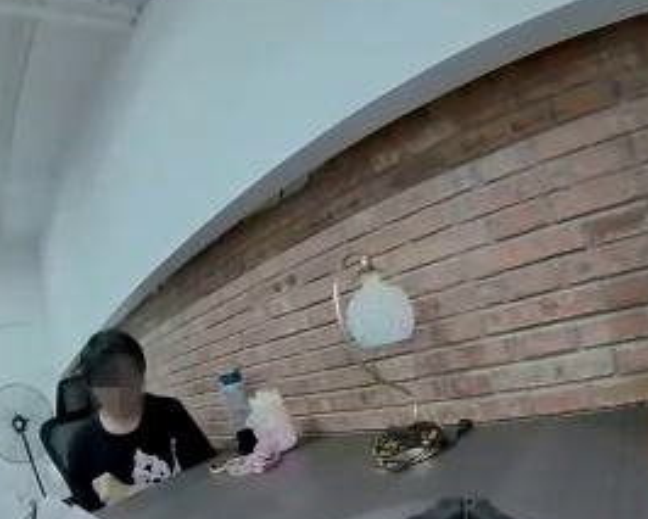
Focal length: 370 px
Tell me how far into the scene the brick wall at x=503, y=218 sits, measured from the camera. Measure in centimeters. about 63.0 centimeters
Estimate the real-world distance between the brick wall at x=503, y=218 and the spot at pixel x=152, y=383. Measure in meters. about 1.983 meters
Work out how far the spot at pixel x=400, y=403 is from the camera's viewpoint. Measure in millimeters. about 802 millimeters
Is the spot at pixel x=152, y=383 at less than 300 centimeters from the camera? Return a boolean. true
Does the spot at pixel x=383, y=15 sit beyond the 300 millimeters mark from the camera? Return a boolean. true
